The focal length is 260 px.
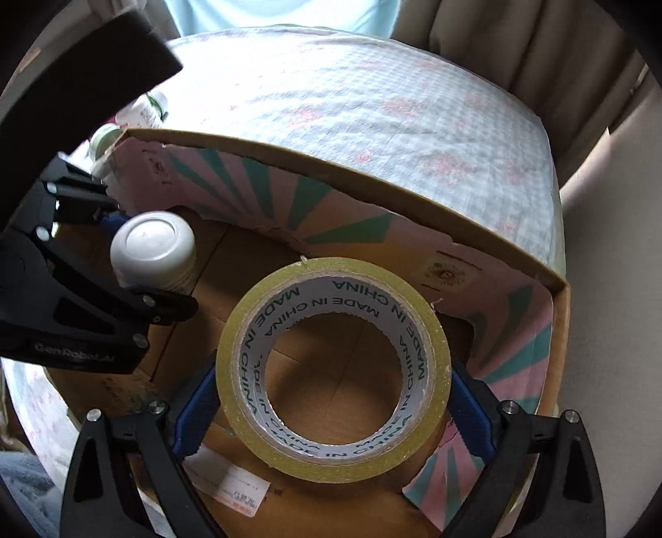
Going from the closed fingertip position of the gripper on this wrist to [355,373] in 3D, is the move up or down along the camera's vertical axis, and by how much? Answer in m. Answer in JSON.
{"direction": "down", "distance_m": 0.025}

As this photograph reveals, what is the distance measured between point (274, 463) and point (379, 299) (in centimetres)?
8.2

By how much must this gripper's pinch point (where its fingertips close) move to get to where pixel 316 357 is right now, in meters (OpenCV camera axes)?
(-0.011, 0.014, 0.040)

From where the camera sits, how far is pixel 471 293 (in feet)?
0.43

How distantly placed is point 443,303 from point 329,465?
120 mm

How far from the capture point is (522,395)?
3.45 inches

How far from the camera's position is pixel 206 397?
0.08 meters

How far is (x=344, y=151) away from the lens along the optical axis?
0.754 ft

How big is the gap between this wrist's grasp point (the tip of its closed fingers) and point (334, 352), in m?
0.04

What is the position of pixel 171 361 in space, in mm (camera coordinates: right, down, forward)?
(-126, 61, 166)

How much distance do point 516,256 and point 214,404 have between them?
14.7 centimetres

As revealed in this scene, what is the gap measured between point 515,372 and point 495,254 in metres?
0.06

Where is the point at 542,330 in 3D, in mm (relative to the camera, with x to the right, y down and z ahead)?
(105, 23, 92)

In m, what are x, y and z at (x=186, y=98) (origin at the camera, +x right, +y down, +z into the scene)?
(-0.237, -0.303, 0.281)

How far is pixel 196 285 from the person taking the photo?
0.605 ft

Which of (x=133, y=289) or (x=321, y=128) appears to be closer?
(x=133, y=289)

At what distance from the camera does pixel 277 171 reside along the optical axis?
11.4 cm

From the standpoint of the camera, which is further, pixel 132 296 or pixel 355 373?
pixel 355 373

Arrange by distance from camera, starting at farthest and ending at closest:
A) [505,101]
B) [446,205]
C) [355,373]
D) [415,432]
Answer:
[505,101]
[446,205]
[355,373]
[415,432]

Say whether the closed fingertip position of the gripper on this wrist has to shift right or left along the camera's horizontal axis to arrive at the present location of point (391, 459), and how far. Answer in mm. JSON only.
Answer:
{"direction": "right", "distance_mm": 21}

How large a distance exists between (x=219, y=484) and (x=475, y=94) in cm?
55.2

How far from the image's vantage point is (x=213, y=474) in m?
0.09

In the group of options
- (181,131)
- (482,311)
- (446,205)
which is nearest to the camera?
(181,131)

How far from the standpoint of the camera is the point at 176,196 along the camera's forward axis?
188 millimetres

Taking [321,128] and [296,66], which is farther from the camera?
[296,66]

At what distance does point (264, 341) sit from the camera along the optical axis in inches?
4.42

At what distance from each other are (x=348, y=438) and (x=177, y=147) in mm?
221
